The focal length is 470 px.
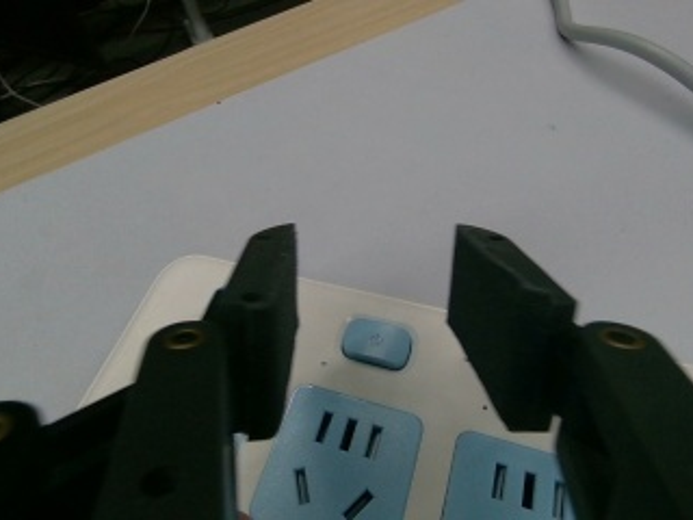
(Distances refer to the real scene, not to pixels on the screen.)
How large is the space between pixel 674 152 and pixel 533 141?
0.178ft

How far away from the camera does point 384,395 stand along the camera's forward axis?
12.0 cm

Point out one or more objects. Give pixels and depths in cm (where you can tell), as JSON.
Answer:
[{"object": "small blue switch button", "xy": [377, 343], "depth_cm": 12.7}, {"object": "strip", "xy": [434, 375], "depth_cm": 12.1}, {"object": "cable", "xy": [691, 76]}]

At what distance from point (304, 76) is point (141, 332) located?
0.550 feet

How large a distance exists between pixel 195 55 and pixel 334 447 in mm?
293

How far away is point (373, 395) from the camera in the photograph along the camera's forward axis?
0.120 metres

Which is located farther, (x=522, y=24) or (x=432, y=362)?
(x=522, y=24)

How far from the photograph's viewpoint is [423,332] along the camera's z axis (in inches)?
5.07

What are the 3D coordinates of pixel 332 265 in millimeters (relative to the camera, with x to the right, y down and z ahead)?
(-5, 2, 180)

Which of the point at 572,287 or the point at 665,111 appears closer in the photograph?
the point at 572,287

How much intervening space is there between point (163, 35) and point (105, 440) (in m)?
1.823

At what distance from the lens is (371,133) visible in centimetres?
21.9

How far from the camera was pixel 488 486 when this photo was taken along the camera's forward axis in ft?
0.346

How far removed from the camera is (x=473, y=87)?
0.750 feet

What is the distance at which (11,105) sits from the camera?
57.79 inches

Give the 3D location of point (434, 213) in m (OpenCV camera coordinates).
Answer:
(0.035, -0.019, 0.188)

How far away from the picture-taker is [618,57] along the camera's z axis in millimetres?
228

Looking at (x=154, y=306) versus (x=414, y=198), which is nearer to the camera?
(x=154, y=306)
